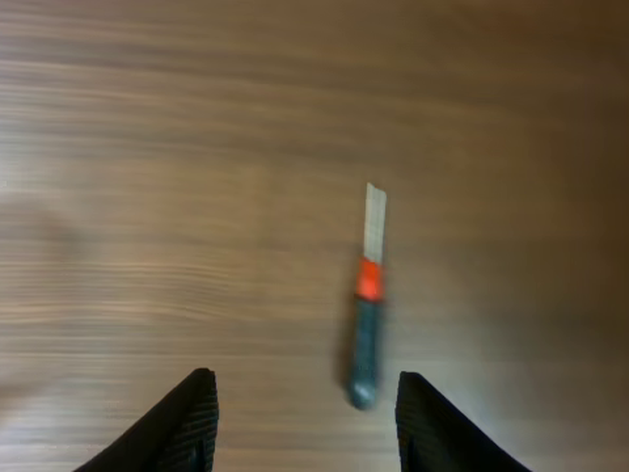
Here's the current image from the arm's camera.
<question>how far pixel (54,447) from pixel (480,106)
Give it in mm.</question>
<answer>351 millimeters</answer>
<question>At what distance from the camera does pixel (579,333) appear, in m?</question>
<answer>0.313 meters</answer>
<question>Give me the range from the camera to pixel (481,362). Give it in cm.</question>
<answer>30.5 centimeters</answer>
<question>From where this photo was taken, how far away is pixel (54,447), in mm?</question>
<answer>270 millimeters</answer>
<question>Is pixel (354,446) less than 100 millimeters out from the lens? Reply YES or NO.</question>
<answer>NO</answer>
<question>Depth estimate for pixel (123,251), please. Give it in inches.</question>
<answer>10.0 inches</answer>
